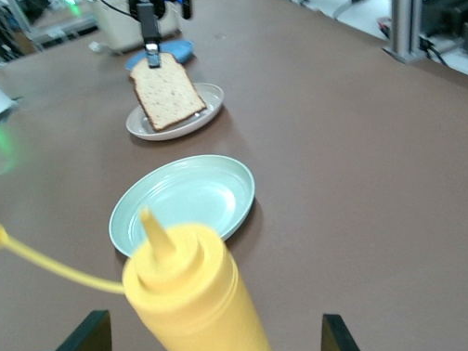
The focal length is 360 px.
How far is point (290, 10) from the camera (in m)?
1.118
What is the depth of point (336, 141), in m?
0.530
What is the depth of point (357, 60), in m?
0.723
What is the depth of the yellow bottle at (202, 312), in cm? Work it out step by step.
Physical size ≈ 5.9 cm
Endpoints: (159, 342), (243, 284)
Apparent size = sqrt((243 - 159)^2 + (342 - 284)^2) = 102 px
Depth = focal length * physical size / apparent size = 360 * 5.9 / 102 = 20.8 cm
